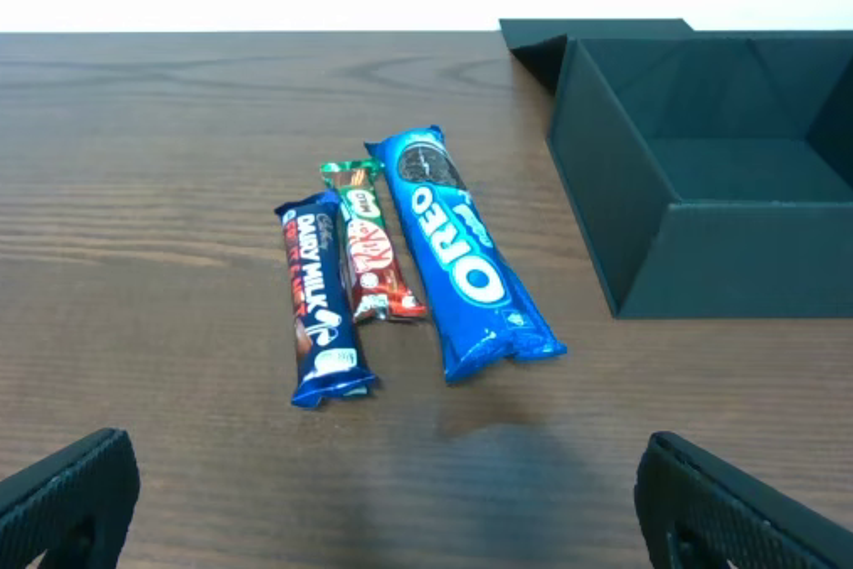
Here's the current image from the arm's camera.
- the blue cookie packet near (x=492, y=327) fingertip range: 16 centimetres
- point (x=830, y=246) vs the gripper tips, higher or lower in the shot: higher
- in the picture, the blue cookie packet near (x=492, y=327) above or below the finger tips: above
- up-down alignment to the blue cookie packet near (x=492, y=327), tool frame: 6 centimetres down
